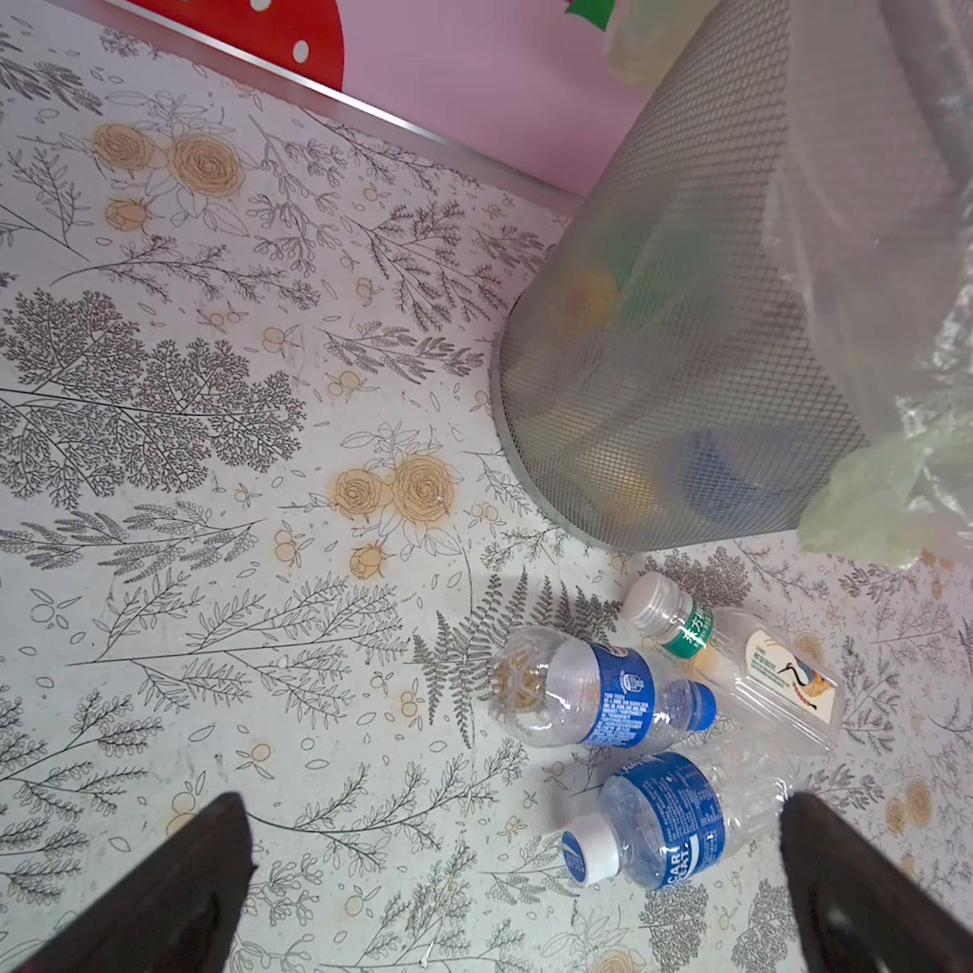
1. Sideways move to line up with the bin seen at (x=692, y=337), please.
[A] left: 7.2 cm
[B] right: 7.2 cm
[B]
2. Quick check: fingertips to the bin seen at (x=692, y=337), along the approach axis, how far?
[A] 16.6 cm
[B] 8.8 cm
[A]
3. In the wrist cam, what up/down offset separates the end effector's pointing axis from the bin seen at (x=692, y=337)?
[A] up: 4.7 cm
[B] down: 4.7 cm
[A]
